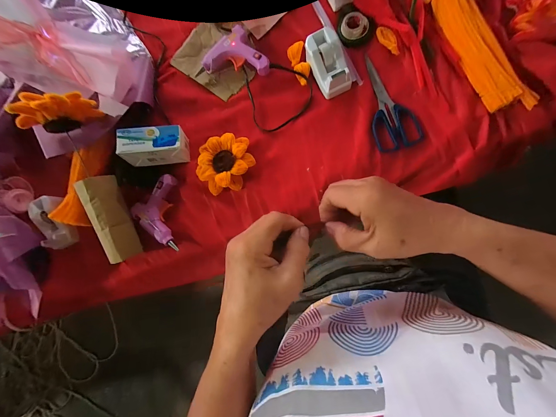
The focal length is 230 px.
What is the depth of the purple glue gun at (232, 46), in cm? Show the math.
Edges: (201, 62), (270, 62)
Real span parallel to the image plane: about 12.8 cm
Span in pixels = 270 - 201 = 69 px
Depth = focal length * real span / span in pixels = 230 * 12.8 / 69 = 42.7 cm
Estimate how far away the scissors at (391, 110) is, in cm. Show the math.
Edges: (366, 55), (395, 151)
Real span parallel to the image plane: about 17.3 cm
Span in pixels = sqrt((395 - 366)^2 + (151 - 55)^2) = 100 px
Depth = focal length * real span / span in pixels = 230 * 17.3 / 100 = 39.8 cm
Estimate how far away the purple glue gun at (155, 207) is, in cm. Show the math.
Edges: (168, 174), (170, 247)
Real span parallel to the image plane: about 13.8 cm
Span in pixels = sqrt((170 - 168)^2 + (247 - 174)^2) = 73 px
Depth = focal length * real span / span in pixels = 230 * 13.8 / 73 = 43.5 cm
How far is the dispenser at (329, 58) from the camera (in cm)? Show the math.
Edges: (314, 32), (342, 93)
Real span parallel to the image plane: about 11.6 cm
Span in pixels = sqrt((342 - 314)^2 + (93 - 32)^2) = 67 px
Depth = focal length * real span / span in pixels = 230 * 11.6 / 67 = 39.8 cm
